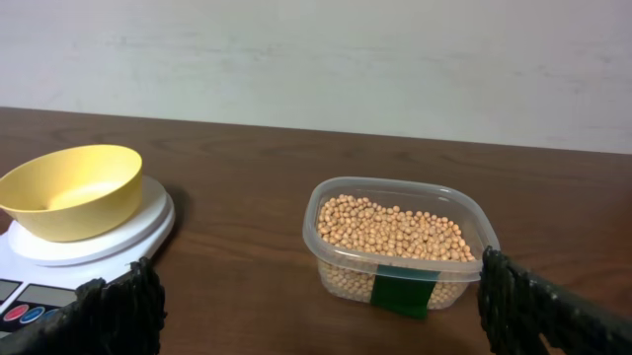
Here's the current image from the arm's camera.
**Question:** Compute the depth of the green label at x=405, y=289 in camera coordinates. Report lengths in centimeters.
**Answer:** Close to 25.7 cm.

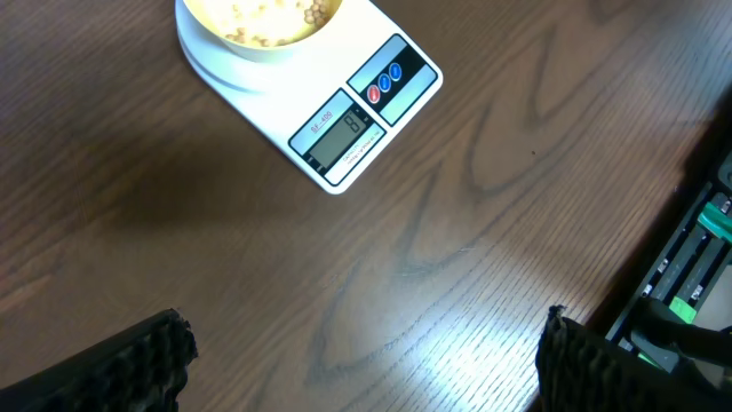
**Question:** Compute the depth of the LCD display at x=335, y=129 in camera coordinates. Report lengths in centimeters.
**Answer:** Close to 31.5 cm.

